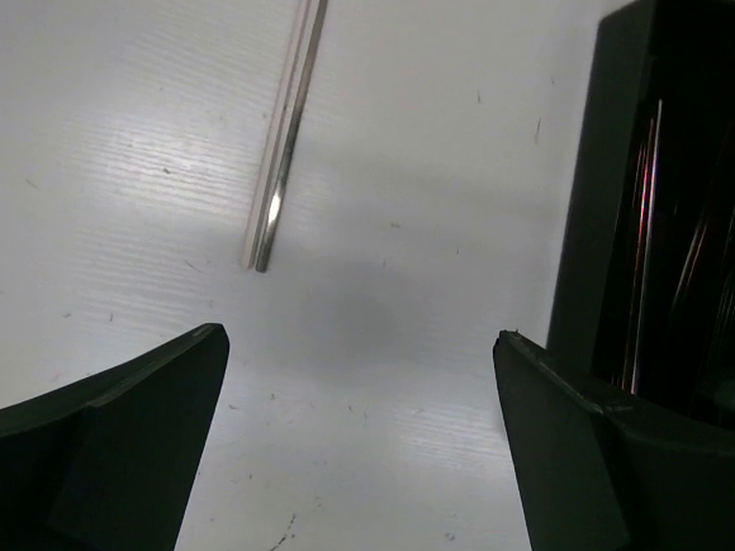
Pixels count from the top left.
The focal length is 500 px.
In this image, the depth of the spot at pixel (109, 427) is roughly 0.087 meters.
From the lens, the spot at pixel (12, 176) is about 0.273 meters away.
Of the spot at pixel (115, 537) and the spot at pixel (351, 42), the lower depth value goes to the spot at pixel (115, 537).
The image puts the spot at pixel (322, 224) at a depth of 0.309 meters.
The distance from the camera to the spot at pixel (178, 485) comes out to 0.116 meters.
The segment joining the spot at pixel (109, 427) and the spot at pixel (322, 224) has a length of 0.230 meters.
